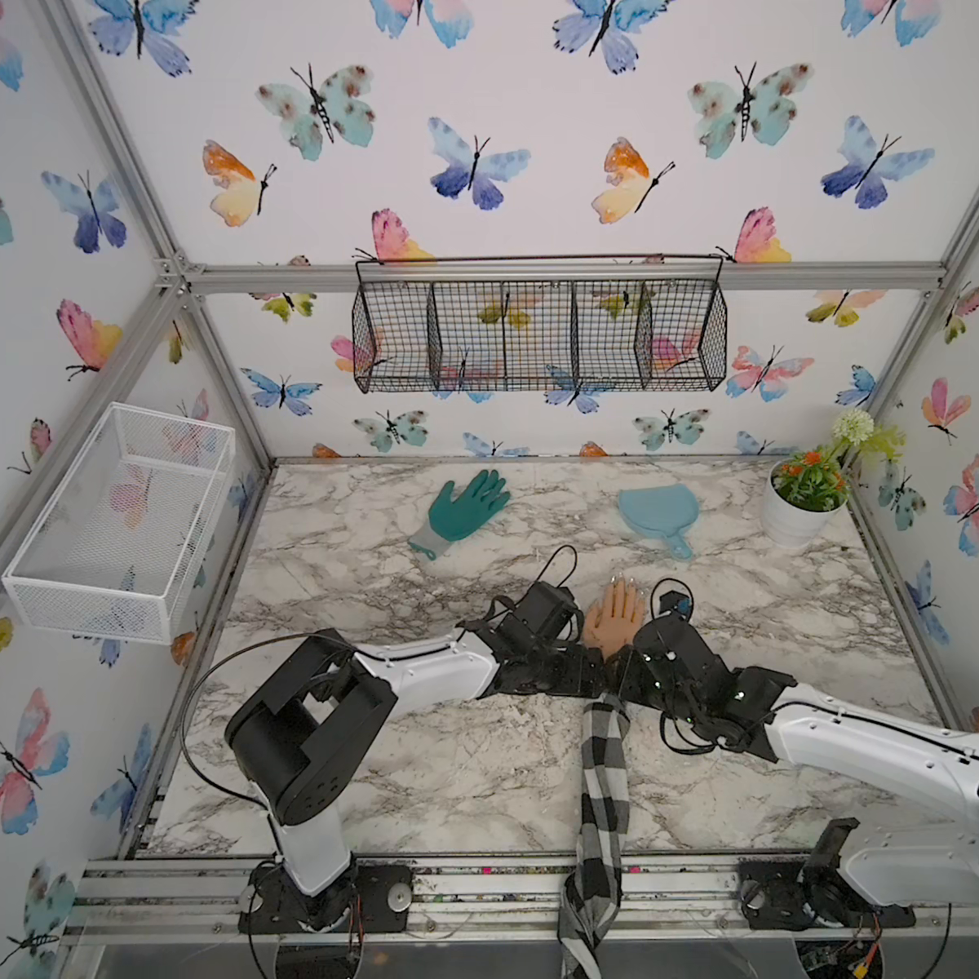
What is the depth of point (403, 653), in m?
0.56
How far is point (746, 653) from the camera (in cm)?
97.2
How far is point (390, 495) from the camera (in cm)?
118.3
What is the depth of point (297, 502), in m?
1.17
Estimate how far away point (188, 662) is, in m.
1.01
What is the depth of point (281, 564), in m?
1.08
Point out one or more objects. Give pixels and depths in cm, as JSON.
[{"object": "green grey work glove", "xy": [451, 519], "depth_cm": 113.5}, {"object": "white plant pot", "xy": [806, 503], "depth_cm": 103.1}, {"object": "artificial green flowering plant", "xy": [802, 478], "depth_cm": 97.1}]
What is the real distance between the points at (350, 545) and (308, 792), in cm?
67.7
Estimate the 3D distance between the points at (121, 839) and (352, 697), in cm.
63.5
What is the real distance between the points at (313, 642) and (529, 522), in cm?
66.6
